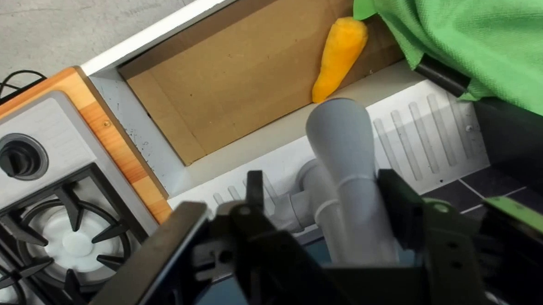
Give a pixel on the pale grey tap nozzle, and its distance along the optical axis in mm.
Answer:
[342,138], 177 mm

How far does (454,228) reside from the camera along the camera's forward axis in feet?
0.370

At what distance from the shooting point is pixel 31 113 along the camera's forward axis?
1.018 feet

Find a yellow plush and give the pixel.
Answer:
(340, 56)

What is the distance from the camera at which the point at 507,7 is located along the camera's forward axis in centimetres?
28.9

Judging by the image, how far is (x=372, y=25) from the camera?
39.2 centimetres

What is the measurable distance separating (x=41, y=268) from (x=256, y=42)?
33.6 cm

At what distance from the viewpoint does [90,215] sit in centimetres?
33.7

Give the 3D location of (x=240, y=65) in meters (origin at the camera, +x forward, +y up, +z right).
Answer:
(0.404, 0.104, -0.037)

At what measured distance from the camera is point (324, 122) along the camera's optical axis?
0.619 ft

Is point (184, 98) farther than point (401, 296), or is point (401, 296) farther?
point (184, 98)

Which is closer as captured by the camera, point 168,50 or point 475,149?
point 475,149

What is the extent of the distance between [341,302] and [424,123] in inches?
12.21

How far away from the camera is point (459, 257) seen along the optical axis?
9.2cm

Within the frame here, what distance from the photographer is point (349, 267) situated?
0.321 ft

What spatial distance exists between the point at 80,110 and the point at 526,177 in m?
0.420

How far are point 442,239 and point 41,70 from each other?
103.4 cm

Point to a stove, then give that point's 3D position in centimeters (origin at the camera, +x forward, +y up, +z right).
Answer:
(73,244), at (34.7, -9.6, -20.6)

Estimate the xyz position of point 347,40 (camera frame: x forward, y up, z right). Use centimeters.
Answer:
(37.1, 12.3, 8.3)

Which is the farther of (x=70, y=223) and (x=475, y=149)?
(x=475, y=149)

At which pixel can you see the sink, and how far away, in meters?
[229, 79], 0.409 meters
